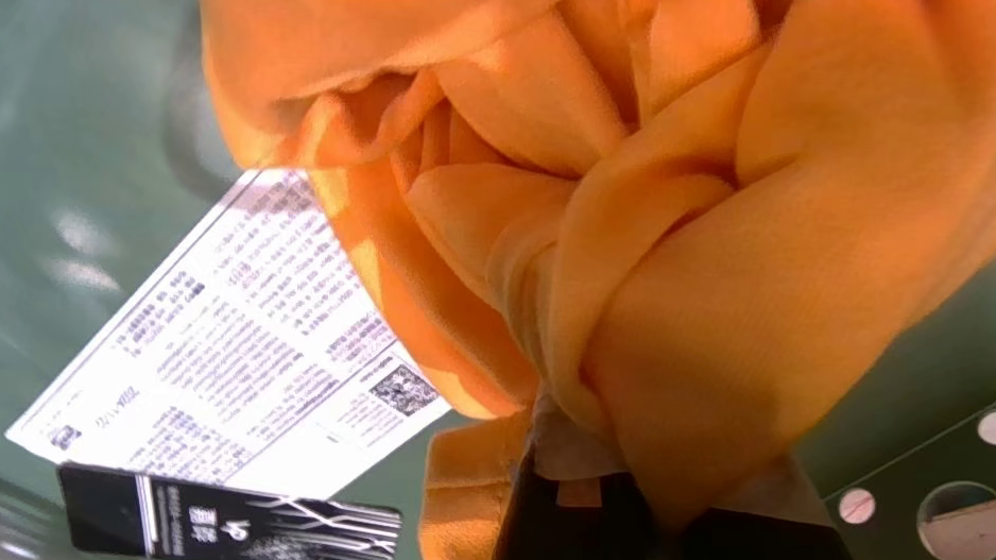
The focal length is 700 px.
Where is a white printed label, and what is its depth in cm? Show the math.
Pixel: (249, 387)
Endpoints: (139, 290), (342, 486)
Size in the image = sqrt((342 - 139)^2 + (486 - 290)^2) = 282 px
Real size: about 8.2 cm
Distance from the camera = focal length * real size / size in the image = 700 * 8.2 / 282 = 20.4 cm
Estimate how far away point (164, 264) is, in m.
0.167
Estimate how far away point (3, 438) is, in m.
0.197
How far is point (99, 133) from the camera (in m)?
0.147
